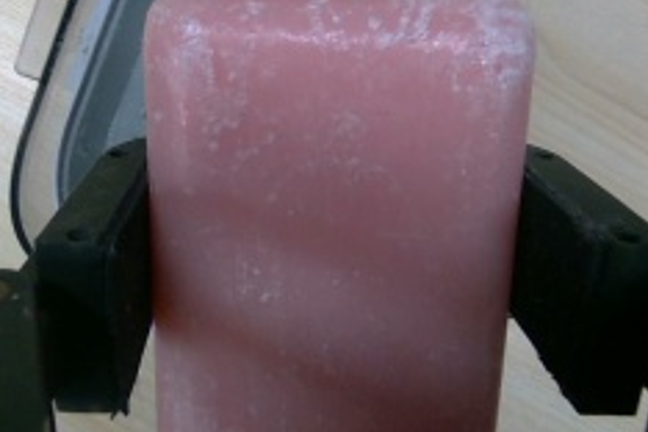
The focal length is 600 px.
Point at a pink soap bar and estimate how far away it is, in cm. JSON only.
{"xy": [342, 95], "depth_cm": 7.4}
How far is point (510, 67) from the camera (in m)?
0.072
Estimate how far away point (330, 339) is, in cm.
8.0
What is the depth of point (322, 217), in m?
0.077
